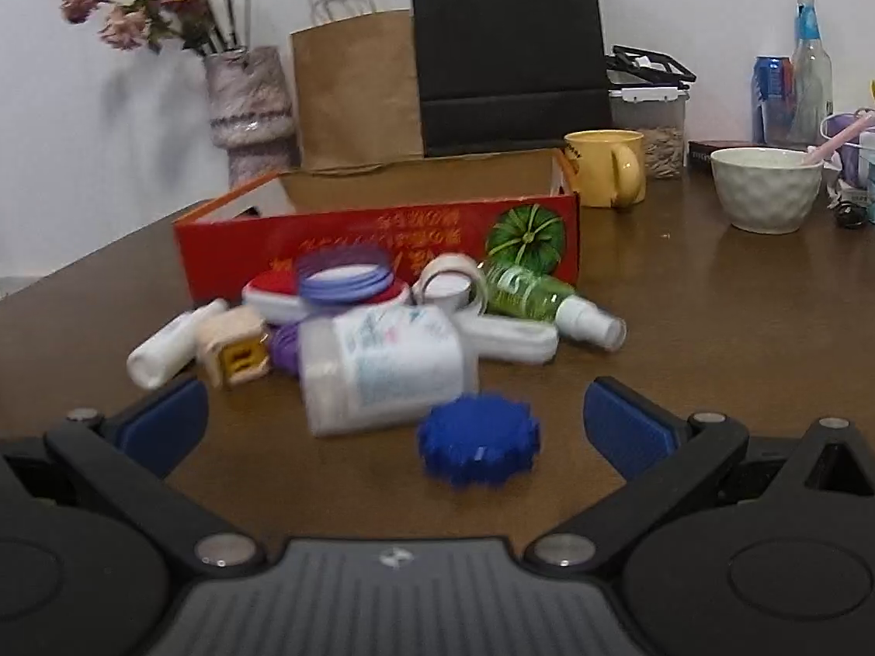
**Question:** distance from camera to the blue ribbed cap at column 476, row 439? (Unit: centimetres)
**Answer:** The depth is 23.5 cm.

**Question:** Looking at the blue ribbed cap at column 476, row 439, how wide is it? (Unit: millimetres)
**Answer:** 53 mm or so.

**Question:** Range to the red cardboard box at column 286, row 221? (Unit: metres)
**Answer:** I'd say 0.449 m.

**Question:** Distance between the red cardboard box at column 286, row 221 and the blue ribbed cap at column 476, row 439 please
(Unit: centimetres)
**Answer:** 26.6 cm or so.

